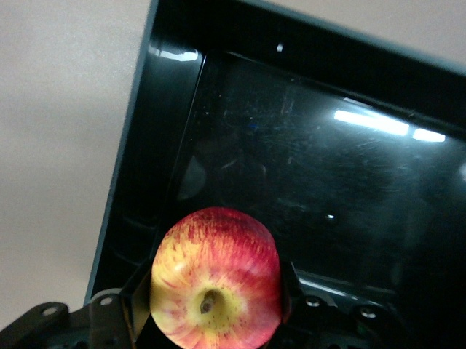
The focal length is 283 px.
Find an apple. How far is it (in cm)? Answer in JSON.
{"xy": [215, 270], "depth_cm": 12.7}
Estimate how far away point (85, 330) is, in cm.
10.3
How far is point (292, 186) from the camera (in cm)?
25.2
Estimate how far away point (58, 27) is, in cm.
24.4
